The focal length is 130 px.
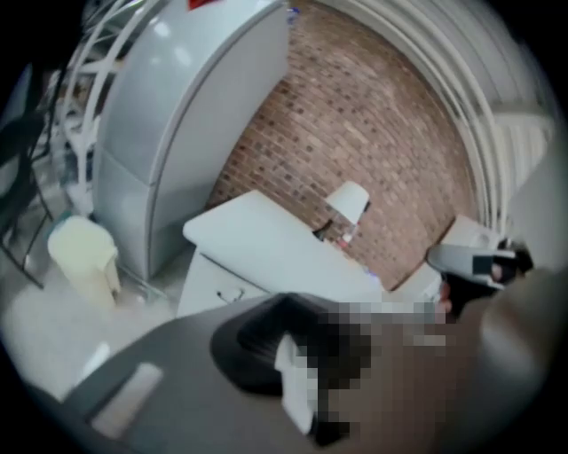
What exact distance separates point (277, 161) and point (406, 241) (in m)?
1.34

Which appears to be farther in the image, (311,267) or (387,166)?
(387,166)

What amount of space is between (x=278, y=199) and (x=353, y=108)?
813 millimetres

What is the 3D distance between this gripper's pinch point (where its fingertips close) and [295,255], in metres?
0.34

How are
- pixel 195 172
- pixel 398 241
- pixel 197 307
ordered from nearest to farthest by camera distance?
pixel 197 307
pixel 195 172
pixel 398 241

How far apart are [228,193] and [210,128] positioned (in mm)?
517

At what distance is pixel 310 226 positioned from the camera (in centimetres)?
97.8

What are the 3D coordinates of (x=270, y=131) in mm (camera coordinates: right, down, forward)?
(-92, -597, 739)

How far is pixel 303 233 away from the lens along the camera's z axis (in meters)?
0.67

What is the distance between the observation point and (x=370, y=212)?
92.0 cm

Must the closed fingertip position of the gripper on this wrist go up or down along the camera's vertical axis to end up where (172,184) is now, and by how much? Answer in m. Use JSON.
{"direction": "up", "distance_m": 0.216}

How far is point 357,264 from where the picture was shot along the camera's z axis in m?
0.89

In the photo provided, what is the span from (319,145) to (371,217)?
657mm

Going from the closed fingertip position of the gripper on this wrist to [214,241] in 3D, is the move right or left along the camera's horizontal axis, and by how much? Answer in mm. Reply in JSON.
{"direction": "left", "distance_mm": 154}

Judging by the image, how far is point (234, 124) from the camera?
55.7cm

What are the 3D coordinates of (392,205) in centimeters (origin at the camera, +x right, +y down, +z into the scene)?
(85.7, -16.5, 88.9)

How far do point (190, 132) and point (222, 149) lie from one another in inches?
11.79

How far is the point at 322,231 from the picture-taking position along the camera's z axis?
743 millimetres

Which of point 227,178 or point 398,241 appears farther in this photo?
point 398,241

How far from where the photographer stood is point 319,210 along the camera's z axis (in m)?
0.93

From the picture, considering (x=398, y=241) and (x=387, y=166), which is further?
(x=398, y=241)

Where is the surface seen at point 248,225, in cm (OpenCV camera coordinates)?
(-11.1, -0.1, 39.6)

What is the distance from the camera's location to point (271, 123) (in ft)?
2.36

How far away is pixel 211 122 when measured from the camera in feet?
1.32

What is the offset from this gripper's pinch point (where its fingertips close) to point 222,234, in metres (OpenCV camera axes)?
(-0.152, -0.034, 0.181)

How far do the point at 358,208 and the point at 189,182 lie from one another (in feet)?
2.72

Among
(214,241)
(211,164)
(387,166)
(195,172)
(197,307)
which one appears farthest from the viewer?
(387,166)
